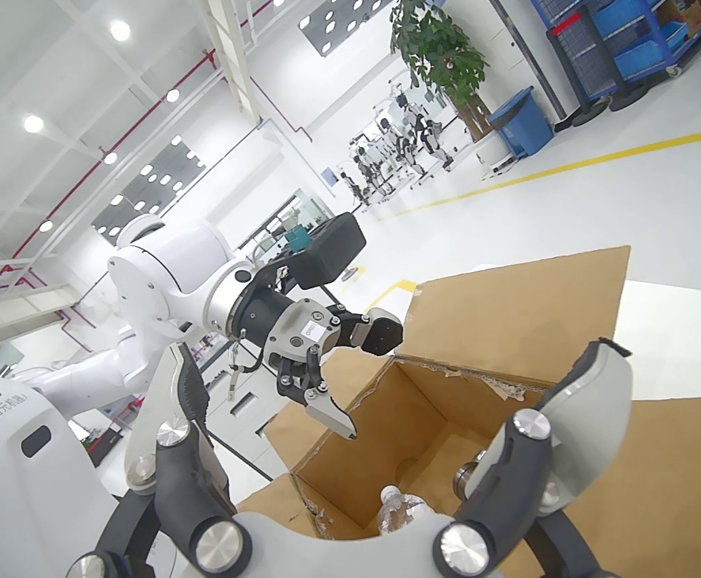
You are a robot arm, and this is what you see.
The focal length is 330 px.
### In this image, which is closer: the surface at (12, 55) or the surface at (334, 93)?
surface at (12, 55)

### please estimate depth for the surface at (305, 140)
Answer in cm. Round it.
598

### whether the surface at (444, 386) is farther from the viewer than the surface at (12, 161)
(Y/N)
N

